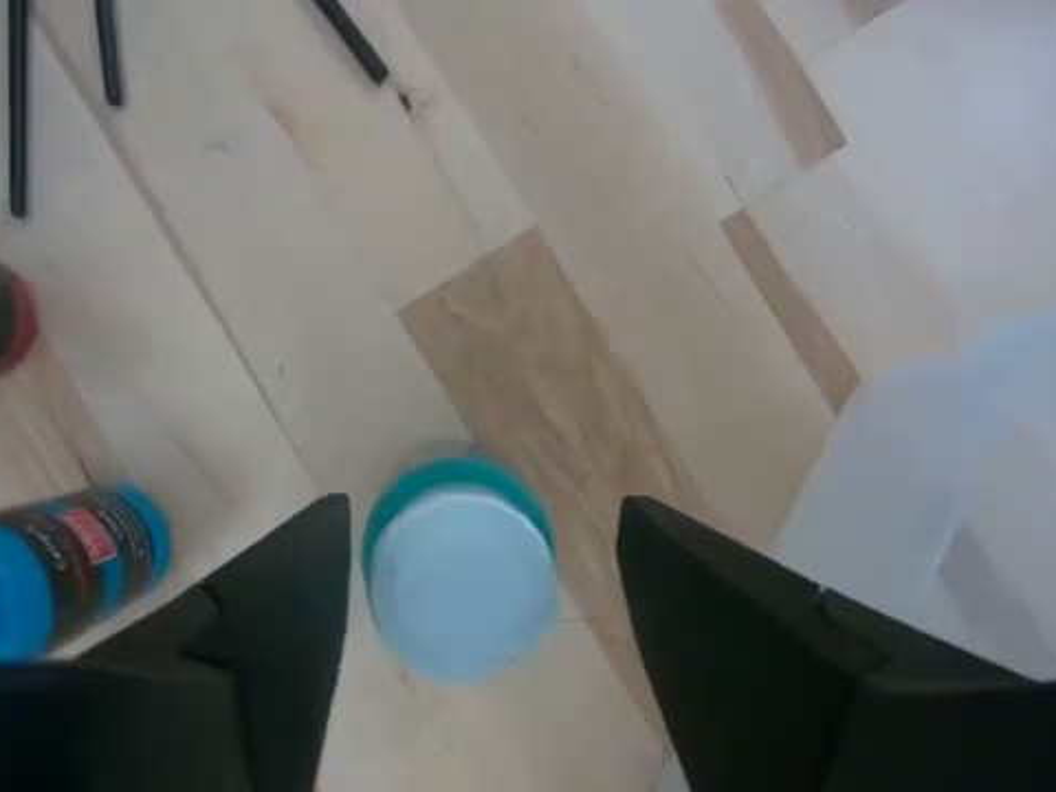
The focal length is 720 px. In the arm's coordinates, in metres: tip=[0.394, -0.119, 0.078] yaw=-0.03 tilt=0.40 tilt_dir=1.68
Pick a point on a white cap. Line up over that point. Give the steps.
White cap: at (460, 577)
Spot straight below the gripper: (504, 527)
Error right in the image ≈ -0.006 m
Error up in the image ≈ -0.006 m
Image right, in the arm's axes = (cos(yaw), sin(yaw)) = (cos(-0.03), sin(-0.03)) = (1.000, -0.030)
Image up, in the arm's axes = (-sin(yaw), cos(yaw)) = (0.030, 1.000)
Move = error right · image right + error up · image up = -0.006 · (1.000, -0.030) + (-0.006) · (0.030, 1.000) = (-0.006, -0.006) m
Target = tip + move = (0.394, -0.119) + (-0.006, -0.006) = (0.388, -0.125) m
Distance to move = √((-0.006)² + (-0.006)²) = 0.008 m
Lined up before moving (within 0.02 m)? 0.008 < 0.02, so yes
